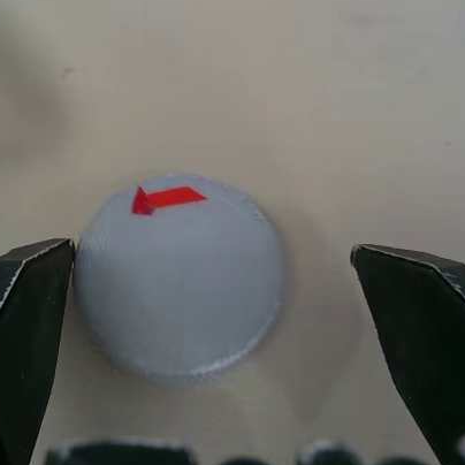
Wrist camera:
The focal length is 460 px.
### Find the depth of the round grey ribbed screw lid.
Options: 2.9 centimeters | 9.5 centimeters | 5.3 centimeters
9.5 centimeters

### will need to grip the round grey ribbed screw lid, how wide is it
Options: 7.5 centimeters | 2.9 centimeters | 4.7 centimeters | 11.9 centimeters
4.7 centimeters

